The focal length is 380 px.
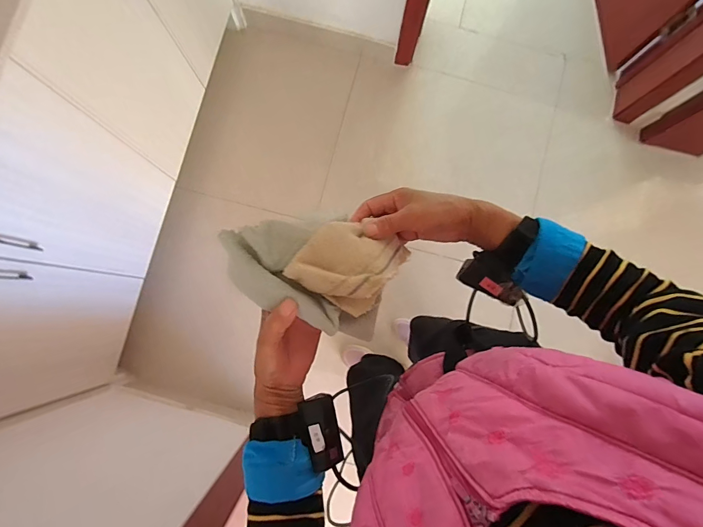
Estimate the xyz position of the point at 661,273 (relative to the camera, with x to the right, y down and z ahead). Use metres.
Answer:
(1.354, 0.045, 1.654)

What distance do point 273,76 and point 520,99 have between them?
955 millimetres

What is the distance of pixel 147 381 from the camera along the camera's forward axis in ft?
4.233

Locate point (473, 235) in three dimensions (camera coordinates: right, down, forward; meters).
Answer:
(0.136, -0.031, 0.421)

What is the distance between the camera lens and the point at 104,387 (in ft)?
3.760

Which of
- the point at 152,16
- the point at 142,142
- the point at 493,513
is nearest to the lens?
the point at 493,513

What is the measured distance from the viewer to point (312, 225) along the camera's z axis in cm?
39.0

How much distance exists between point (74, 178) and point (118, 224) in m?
0.210

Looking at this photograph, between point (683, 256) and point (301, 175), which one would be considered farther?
point (683, 256)

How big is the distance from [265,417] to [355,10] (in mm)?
1369

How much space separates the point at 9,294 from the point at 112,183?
1.175 ft

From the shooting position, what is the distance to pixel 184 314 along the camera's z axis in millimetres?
1379

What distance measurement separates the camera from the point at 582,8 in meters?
1.541

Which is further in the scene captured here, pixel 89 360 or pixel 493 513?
pixel 89 360

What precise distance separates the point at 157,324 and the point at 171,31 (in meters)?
0.916

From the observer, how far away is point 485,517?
19.7 cm

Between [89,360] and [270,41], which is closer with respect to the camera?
[89,360]

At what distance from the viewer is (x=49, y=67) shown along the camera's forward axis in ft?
2.346

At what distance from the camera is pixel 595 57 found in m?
1.524

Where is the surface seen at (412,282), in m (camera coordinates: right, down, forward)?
(0.227, 0.069, 1.398)

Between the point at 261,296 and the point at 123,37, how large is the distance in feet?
2.852

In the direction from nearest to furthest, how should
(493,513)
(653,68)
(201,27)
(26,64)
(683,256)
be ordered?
(493,513)
(26,64)
(201,27)
(653,68)
(683,256)

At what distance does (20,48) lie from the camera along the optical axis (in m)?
0.649
